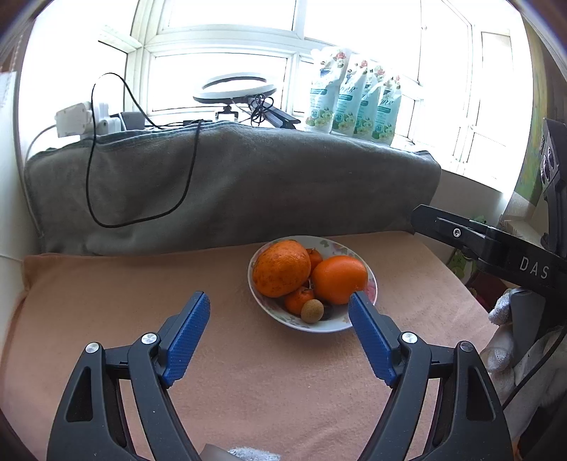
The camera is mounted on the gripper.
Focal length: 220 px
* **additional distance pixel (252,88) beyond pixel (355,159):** 0.125 m
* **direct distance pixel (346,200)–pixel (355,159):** 0.075 m
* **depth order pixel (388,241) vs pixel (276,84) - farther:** pixel (276,84)
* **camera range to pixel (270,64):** 0.812 m
